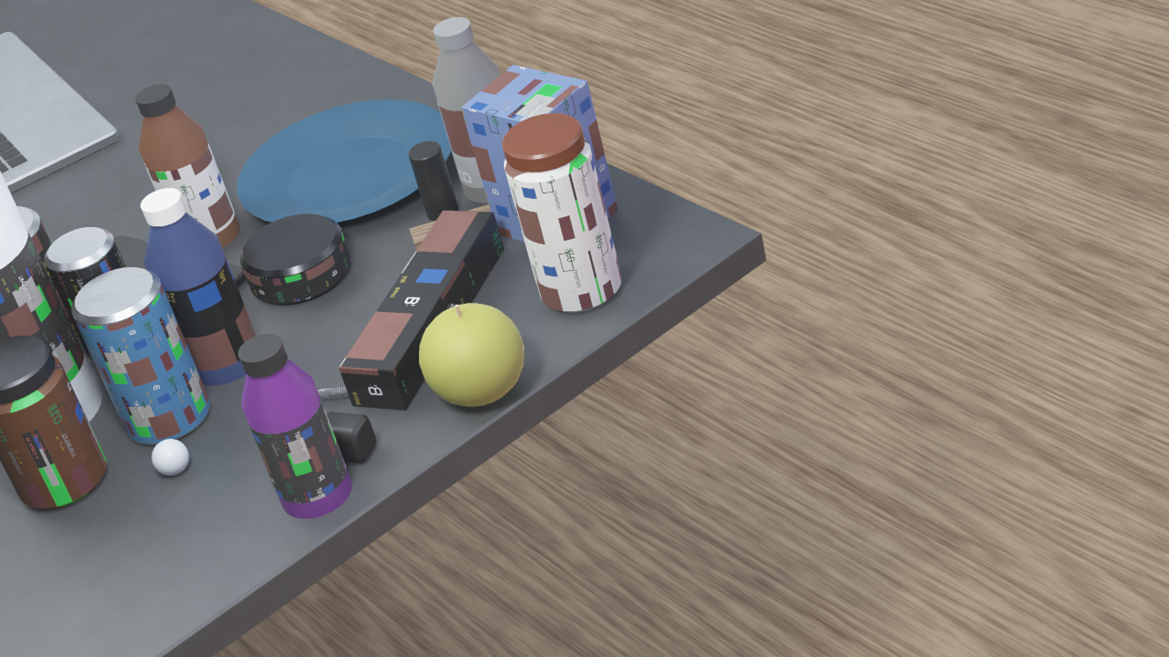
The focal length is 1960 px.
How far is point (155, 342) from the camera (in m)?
1.407
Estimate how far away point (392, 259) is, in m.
1.590
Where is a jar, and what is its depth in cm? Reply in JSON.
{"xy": [561, 212], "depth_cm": 141.9}
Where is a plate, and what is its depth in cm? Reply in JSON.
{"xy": [340, 161], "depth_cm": 172.3}
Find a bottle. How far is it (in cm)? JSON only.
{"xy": [291, 431], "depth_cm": 130.9}
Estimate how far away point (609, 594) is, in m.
2.180
